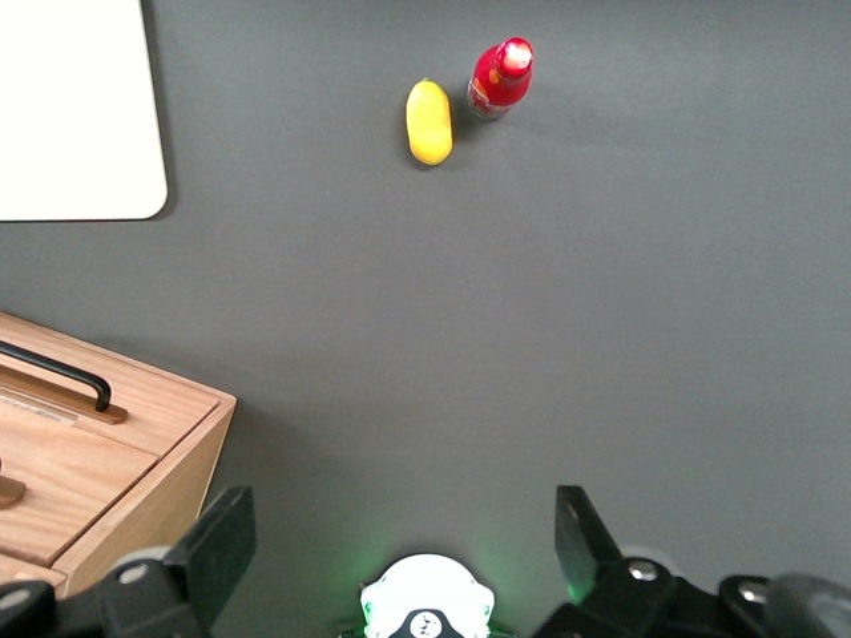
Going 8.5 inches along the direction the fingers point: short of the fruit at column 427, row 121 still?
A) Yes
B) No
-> A
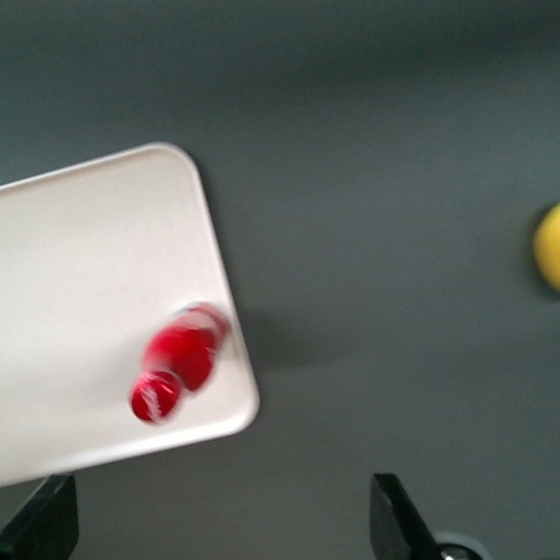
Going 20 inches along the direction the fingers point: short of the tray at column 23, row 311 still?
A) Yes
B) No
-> B
